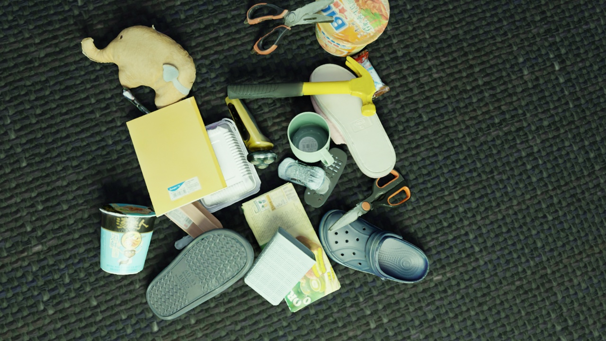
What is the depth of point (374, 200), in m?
0.886
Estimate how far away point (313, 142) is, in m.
0.839
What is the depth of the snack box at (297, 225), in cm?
89.2
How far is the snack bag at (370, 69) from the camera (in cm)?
95.1
